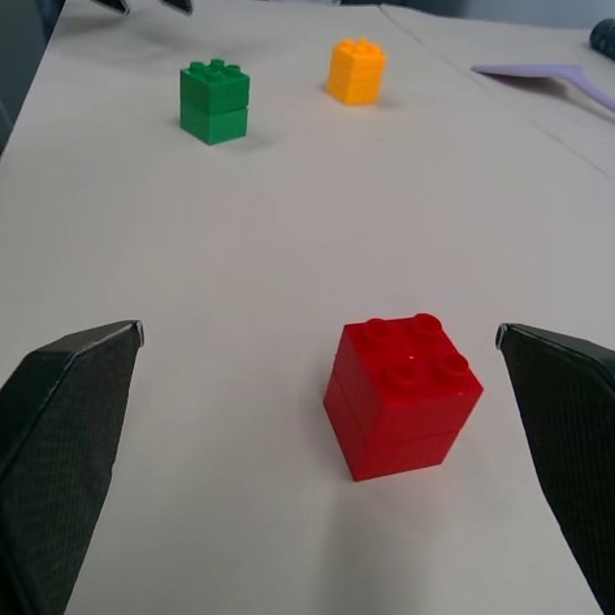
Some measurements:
Input: 34 mm: is the red cube wider than that? True or false?
Output: True
Input: the depth at the red cube? Answer in millimetres.
Output: 139 mm
